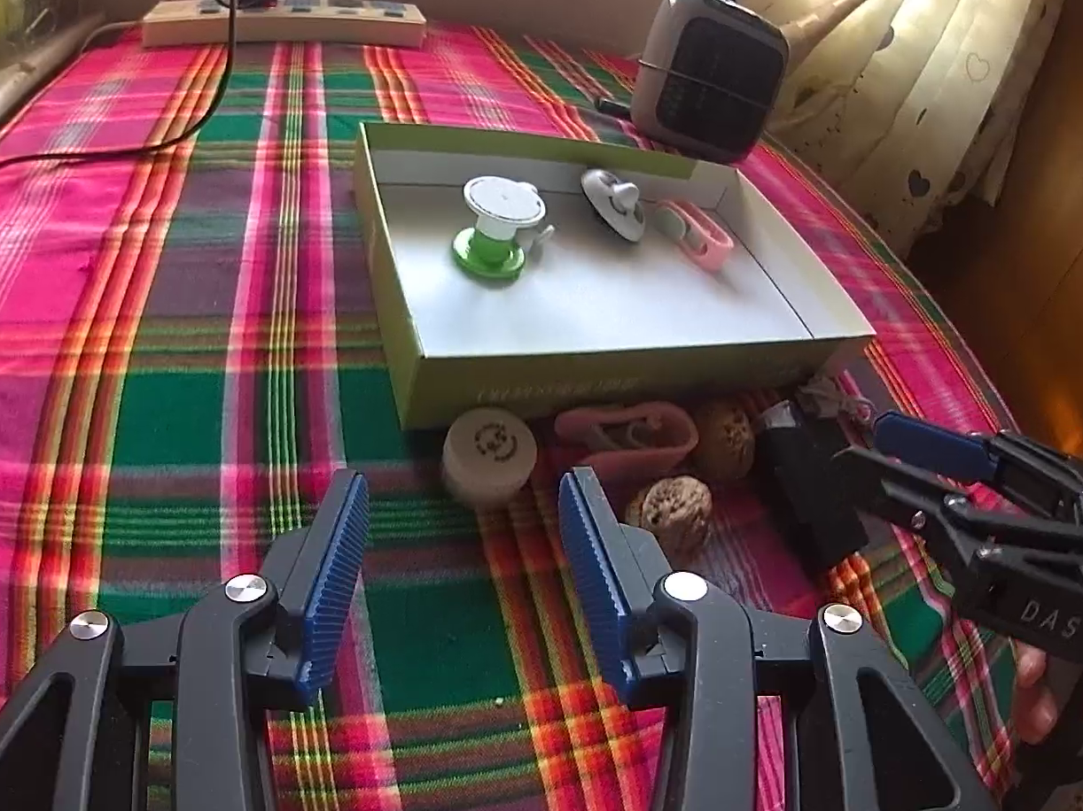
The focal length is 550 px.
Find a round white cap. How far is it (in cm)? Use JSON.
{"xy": [488, 451], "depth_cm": 15.4}
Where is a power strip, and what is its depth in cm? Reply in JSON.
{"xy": [296, 19], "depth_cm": 39.1}
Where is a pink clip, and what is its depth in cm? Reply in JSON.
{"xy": [681, 222], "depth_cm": 28.1}
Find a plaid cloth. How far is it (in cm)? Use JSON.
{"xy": [114, 374], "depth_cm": 16.1}
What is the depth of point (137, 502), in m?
0.136
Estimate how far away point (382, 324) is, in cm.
19.4
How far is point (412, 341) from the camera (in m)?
0.152
